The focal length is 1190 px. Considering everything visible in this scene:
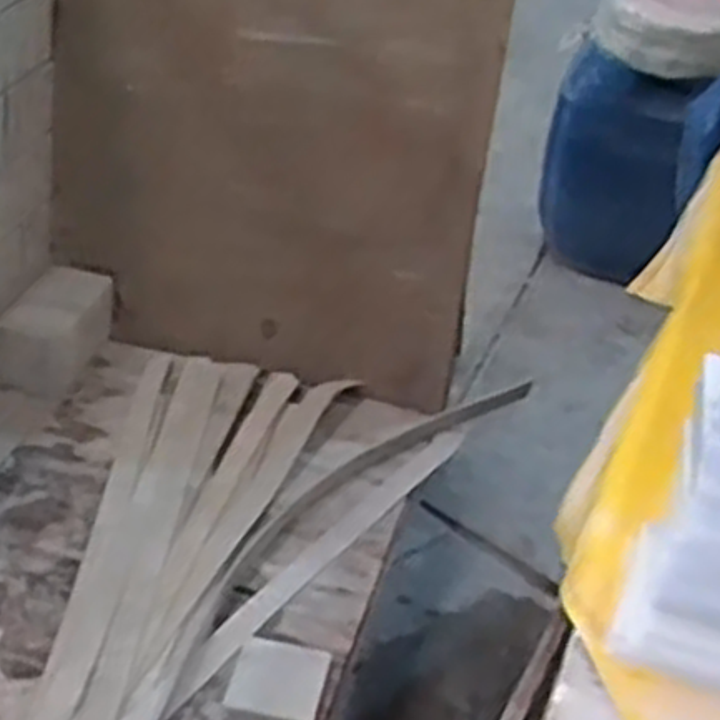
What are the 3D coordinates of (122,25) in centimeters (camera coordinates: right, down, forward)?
(-32.1, -45.2, 158.4)

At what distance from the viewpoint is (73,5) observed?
5.248ft

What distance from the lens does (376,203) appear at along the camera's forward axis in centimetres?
163.4

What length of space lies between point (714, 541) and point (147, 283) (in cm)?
124.5

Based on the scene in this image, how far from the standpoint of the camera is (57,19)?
1610 mm

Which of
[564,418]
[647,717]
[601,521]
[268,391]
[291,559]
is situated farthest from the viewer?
[564,418]

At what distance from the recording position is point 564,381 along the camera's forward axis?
215.7 centimetres

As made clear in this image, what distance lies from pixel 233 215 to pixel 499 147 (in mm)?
903

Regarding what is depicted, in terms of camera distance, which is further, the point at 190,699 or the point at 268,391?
the point at 268,391

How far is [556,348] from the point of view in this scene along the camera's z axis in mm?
2175

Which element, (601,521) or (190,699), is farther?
(190,699)

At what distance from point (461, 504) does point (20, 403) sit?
0.729 metres

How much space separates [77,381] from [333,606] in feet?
1.871

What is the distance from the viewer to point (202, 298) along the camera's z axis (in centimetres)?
177.5

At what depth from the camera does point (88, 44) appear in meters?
1.612

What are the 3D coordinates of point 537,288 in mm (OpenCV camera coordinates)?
(363, -147, 2450)

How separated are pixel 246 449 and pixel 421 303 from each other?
0.323 meters

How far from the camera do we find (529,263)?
2.463 meters

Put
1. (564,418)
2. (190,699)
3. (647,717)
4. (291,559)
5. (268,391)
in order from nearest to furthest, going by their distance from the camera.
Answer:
(647,717) → (190,699) → (291,559) → (268,391) → (564,418)

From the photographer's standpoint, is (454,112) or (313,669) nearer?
(313,669)

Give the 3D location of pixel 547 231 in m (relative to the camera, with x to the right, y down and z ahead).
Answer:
(0.378, -0.259, 2.417)

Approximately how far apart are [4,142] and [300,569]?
2.258 feet

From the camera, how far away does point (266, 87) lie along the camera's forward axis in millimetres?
1592
